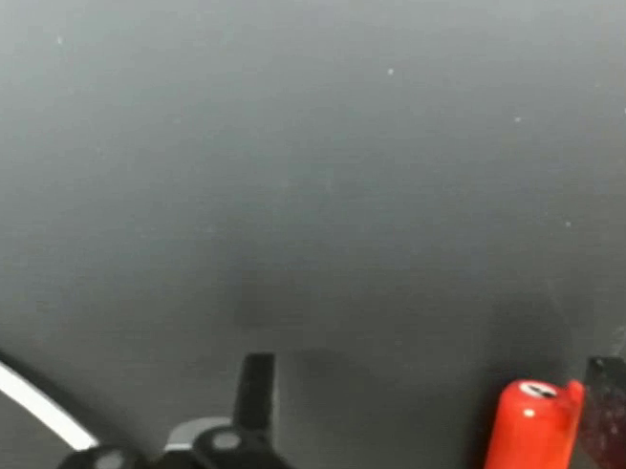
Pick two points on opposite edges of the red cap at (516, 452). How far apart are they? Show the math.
Physical size ≈ 1.9 cm
Edges: (488, 446), (567, 465)
Apparent size = sqrt((567 - 488)^2 + (465 - 446)^2) = 81 px
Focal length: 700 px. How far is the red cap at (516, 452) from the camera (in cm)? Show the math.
Distance = focal length * physical size / apparent size = 700 * 1.9 / 81 = 16.4 cm
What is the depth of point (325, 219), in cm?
16.5
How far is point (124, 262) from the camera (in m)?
0.168
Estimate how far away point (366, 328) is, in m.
0.174
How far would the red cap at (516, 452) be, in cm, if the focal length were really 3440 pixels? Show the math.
Distance = focal length * physical size / apparent size = 3440 * 1.9 / 81 = 80.7 cm
